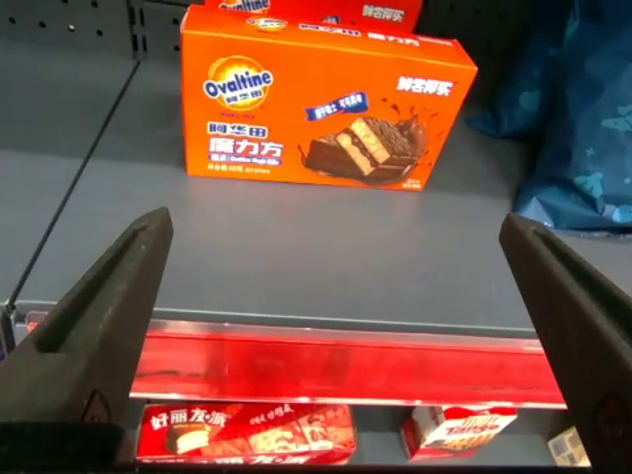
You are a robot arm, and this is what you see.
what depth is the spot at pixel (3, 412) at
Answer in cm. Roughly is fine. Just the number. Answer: 6
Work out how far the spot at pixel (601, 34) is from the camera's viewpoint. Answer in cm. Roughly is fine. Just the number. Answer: 31
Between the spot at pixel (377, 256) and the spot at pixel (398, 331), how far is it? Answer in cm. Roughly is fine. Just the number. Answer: 5
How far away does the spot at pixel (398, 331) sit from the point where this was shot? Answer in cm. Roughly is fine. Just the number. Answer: 25
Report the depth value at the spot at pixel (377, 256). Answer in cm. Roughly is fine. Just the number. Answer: 28
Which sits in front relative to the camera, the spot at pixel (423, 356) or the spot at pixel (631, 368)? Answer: spot at pixel (631, 368)
